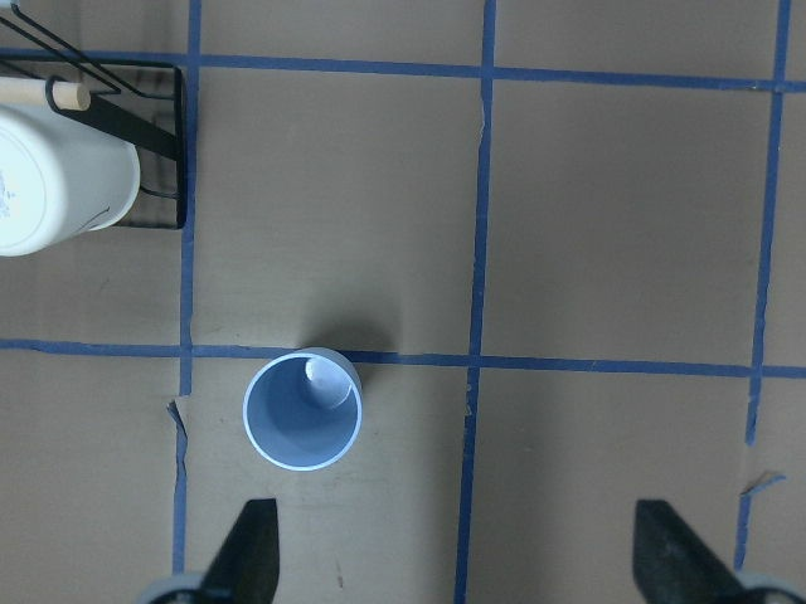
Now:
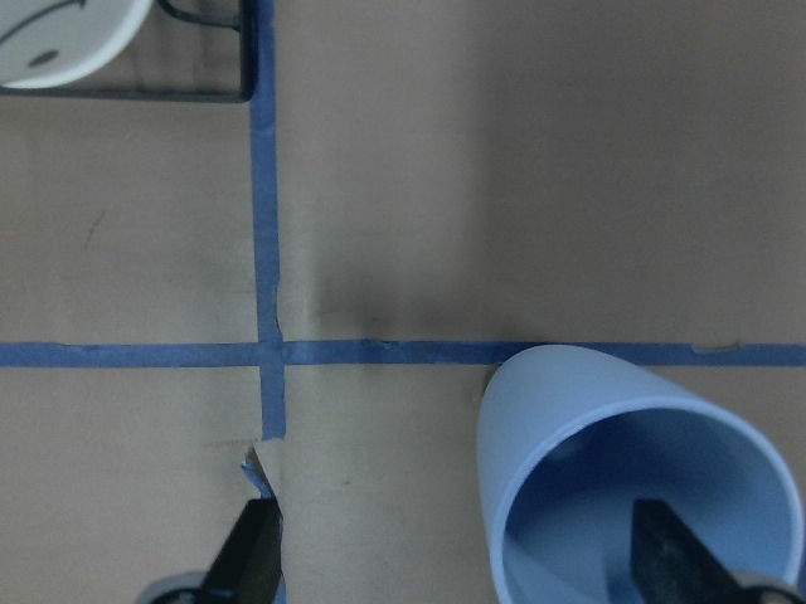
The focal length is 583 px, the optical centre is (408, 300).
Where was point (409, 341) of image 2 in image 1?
[255, 346]
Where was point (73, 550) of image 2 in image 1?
[76, 454]
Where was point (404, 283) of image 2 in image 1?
[253, 317]
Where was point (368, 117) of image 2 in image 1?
[237, 238]
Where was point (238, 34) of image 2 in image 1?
[176, 200]
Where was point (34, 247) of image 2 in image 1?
[73, 294]
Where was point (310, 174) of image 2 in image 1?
[209, 263]
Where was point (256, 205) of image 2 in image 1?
[182, 277]
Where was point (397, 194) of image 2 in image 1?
[250, 274]
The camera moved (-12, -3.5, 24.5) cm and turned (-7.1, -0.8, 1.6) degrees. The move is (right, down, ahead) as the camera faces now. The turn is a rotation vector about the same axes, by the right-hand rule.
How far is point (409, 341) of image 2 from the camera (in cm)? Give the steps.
In image 1: (255, 346)
Lens distortion: small
Corrected for the turn = (255, 346) rotated by (7.1, 0.8, -1.6) degrees = (264, 278)
Disparity in x = 264 - 409 = -145 px
Pixels from centre = 264 - 408 = -144 px
Depth = (focal length · move right - pixels from centre · move ahead) / disparity = (583 · (-12) - (-144) · 24.5) / (-145) = (-6996 - (-3528)) / (-145) = -3468 / (-145) = 23.9 cm
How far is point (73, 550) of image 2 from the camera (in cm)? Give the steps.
In image 1: (76, 454)
Lens distortion: small
Corrected for the turn = (76, 454) rotated by (7.1, 0.8, -1.6) degrees = (98, 387)
Disparity in y = 387 - 550 = -163 px
Pixels from centre = 387 - 300 = 87 px
Depth = (focal length · move down - pixels from centre · move ahead) / disparity = (583 · (-3.5) - 87 · 24.5) / (-163) = (-2040.5 - 2131.5) / (-163) = -4172 / (-163) = 25.6 cm
